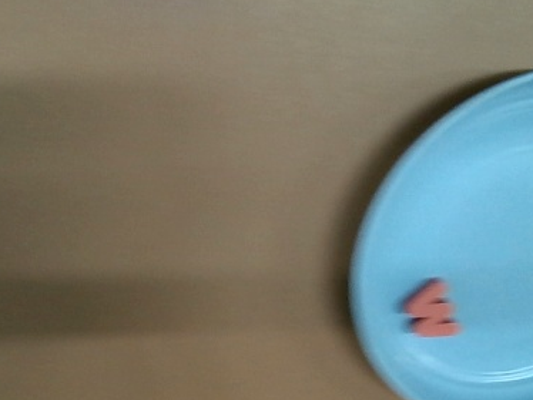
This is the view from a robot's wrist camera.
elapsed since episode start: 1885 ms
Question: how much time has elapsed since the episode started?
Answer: 1885 ms

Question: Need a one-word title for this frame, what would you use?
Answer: Tabletop

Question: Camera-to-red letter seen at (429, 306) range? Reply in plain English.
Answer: The red letter seen at (429, 306) sits about 11.9 inches away.

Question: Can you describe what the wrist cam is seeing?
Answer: A round, shallow blue dish sits on a brown tabletop, cut off by the right edge of the frame. A small red letter-shaped piece lies on it, and the rest of the table in view is bare. The image is a bit blurry.

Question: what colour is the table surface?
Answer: The table surface is brown.

